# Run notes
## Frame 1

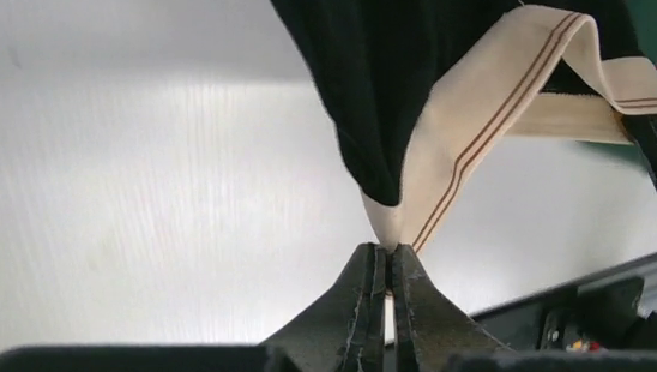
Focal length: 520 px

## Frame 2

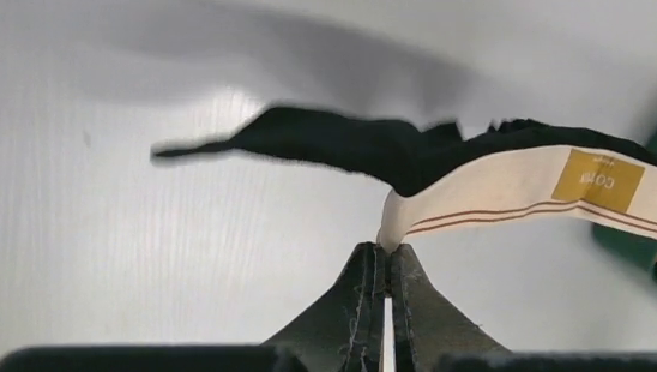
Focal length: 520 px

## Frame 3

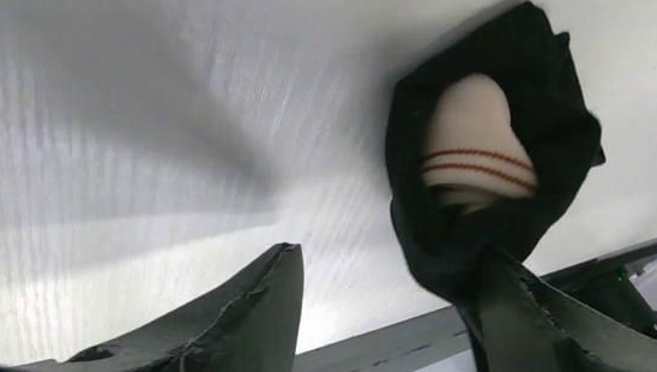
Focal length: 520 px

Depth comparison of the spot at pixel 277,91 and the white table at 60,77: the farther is the spot at pixel 277,91.
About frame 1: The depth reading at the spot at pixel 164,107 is 35 centimetres.
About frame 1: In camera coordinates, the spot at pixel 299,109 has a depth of 39 centimetres.
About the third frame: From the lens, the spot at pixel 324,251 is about 20 centimetres away.
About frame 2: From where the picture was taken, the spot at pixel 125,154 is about 35 centimetres away.
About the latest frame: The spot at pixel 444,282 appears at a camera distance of 14 centimetres.
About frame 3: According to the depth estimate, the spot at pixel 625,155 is 26 centimetres from the camera.
